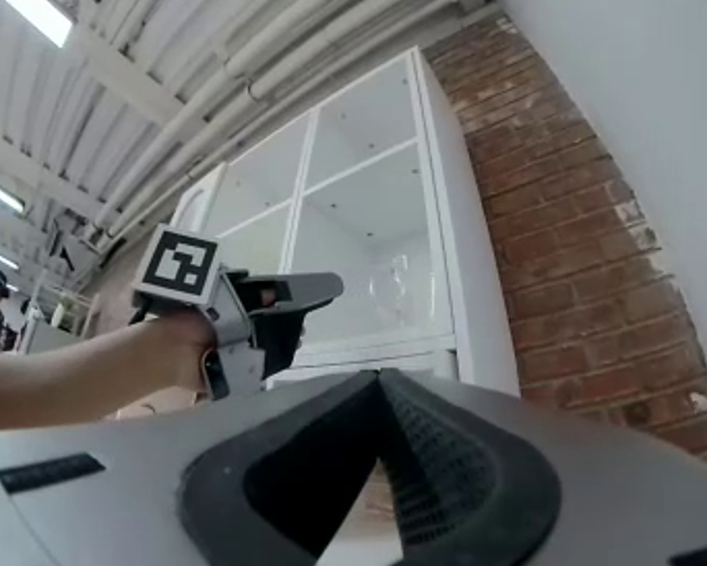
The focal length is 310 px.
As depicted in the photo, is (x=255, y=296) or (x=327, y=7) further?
(x=327, y=7)

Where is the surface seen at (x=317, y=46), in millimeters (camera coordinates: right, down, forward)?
(-171, -977, 1067)

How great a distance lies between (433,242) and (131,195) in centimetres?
272.6

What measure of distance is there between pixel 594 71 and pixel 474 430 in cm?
69.9

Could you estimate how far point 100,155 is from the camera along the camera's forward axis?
2232mm

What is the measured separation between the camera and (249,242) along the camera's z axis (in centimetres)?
78.3

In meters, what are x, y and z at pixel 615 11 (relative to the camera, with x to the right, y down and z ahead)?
(0.364, -0.358, 0.240)

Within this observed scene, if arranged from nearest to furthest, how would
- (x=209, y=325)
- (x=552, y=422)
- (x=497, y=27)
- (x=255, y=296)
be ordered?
(x=552, y=422) → (x=209, y=325) → (x=255, y=296) → (x=497, y=27)

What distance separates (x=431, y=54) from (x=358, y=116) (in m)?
0.649

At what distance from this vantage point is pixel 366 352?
1.259 ft

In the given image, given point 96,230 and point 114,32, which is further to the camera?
point 96,230

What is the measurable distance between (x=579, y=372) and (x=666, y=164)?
1.227ft

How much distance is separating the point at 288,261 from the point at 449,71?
0.945m

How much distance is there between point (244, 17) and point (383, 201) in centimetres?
152.4

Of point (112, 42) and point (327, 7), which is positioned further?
point (112, 42)

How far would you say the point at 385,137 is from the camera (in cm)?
79.6

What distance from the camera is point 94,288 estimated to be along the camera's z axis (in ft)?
11.231

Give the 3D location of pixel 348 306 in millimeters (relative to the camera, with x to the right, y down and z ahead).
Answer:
(-11, 48, 638)

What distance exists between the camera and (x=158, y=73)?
5.092ft

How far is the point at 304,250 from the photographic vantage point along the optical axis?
57.4 cm

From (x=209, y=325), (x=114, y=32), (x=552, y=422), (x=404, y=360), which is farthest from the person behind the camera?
(x=114, y=32)

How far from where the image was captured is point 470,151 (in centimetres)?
76.4

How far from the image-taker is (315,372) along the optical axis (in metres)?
0.425
